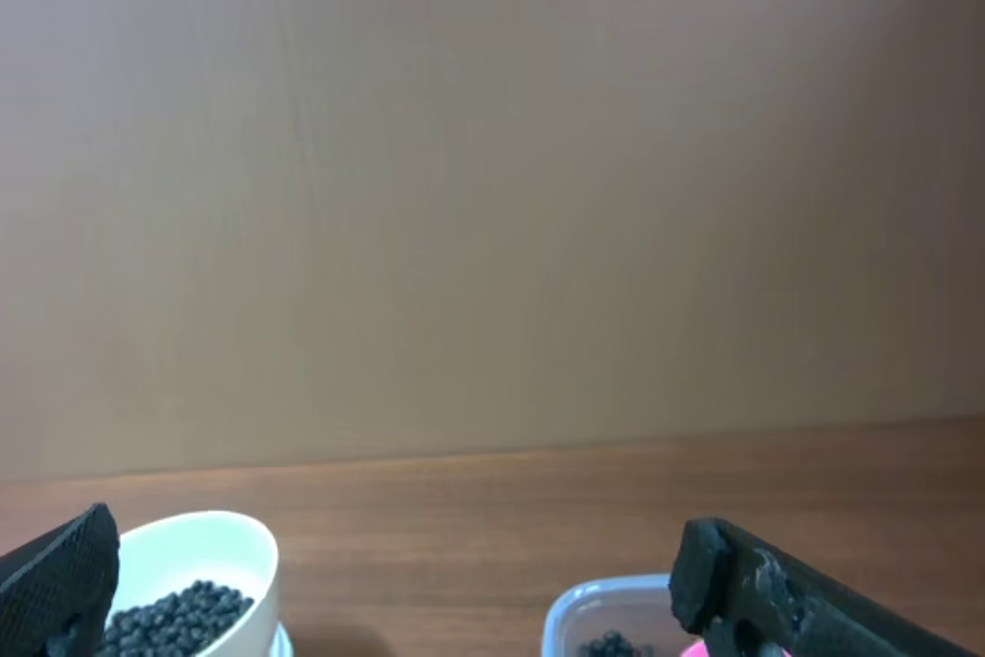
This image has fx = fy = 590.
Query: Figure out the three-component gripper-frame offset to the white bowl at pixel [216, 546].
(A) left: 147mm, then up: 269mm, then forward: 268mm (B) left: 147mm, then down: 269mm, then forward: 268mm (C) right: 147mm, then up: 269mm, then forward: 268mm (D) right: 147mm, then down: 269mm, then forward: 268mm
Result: (B)
